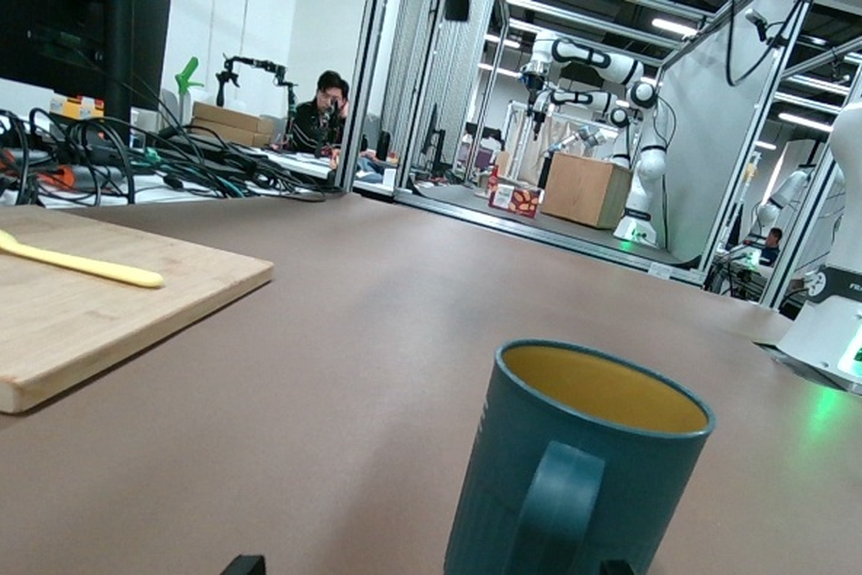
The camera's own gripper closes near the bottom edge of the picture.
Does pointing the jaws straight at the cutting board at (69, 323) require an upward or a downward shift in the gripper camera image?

Up.

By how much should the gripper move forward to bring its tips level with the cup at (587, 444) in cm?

About 0.8cm.

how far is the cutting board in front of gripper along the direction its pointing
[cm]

About 15.9cm.

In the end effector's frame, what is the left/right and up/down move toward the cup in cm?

Right: 4.5cm and up: 3.5cm.

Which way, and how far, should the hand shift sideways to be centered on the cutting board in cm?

Left: 21.8cm.

